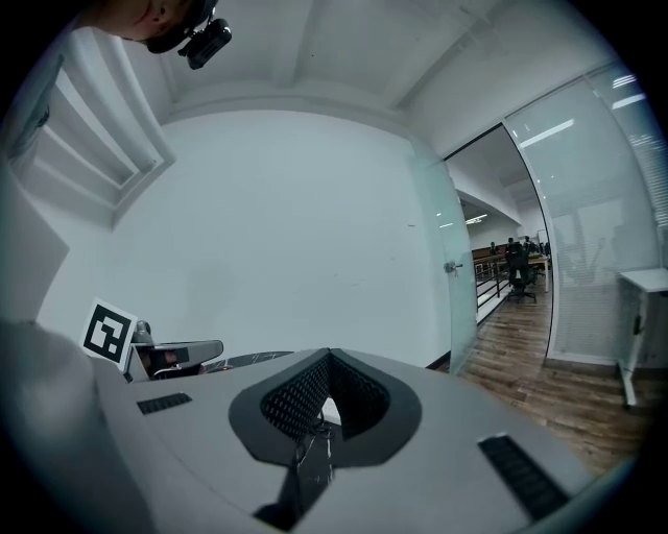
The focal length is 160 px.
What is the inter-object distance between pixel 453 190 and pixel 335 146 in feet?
4.779

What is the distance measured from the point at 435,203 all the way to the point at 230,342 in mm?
1993

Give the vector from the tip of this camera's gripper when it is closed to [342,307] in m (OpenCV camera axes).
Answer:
(0.070, 0.175, 0.844)

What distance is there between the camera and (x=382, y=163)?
118.0 cm

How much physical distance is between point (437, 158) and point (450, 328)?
77.97 inches

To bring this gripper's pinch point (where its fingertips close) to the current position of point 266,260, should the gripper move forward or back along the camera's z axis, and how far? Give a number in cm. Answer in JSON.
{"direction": "forward", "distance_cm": 71.2}

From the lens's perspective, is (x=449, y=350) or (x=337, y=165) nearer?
(x=337, y=165)

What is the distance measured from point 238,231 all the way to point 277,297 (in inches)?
16.81

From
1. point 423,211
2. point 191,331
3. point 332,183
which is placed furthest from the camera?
point 423,211

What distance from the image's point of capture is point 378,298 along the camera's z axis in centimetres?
104.4

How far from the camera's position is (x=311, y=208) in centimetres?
93.4

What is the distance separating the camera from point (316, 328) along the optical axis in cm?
88.4

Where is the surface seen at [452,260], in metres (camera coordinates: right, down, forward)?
(1.175, -0.099, 1.326)

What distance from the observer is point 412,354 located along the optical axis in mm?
1133

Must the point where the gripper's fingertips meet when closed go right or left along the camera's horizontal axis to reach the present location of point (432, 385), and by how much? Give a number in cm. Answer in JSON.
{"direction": "right", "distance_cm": 5.4}

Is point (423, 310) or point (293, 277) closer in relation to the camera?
point (293, 277)

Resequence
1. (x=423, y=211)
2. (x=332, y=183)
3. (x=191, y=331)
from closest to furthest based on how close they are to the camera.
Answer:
(x=191, y=331)
(x=332, y=183)
(x=423, y=211)

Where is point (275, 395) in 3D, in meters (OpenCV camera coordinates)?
(-0.027, 0.060, 0.060)

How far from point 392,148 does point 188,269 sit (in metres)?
1.893

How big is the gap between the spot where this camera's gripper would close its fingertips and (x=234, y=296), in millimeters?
819

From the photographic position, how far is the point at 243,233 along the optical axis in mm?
785

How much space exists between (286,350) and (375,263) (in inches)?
30.90

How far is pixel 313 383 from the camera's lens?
0.279ft

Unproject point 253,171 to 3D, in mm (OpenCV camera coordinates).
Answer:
(-495, -616, 824)

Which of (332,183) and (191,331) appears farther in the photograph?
(332,183)

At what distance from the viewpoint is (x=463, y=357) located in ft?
3.939

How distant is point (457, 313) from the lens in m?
1.313
